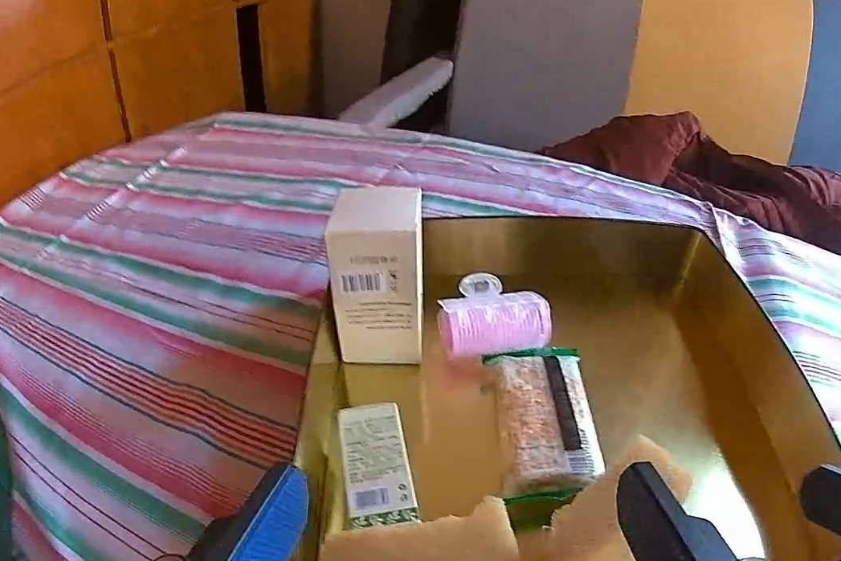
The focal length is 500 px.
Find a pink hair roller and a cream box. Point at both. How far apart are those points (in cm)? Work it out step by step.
Pink hair roller: pixel (494, 321), depth ~ 29.8 cm
Cream box: pixel (377, 273), depth ~ 26.6 cm
Difference across the image ~ 7.0 cm
Depth difference = 29.8 - 26.6 = 3.2 cm
Distance = sqrt(difference across the image**2 + depth difference**2) = sqrt(7.0**2 + 3.2**2) = 7.7 cm
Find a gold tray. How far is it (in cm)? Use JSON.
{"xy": [755, 325], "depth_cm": 28.8}
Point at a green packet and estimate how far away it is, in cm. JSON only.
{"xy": [377, 466], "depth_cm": 21.9}
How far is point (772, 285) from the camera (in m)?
0.401
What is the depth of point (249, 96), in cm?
104.6
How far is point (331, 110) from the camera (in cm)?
139.1
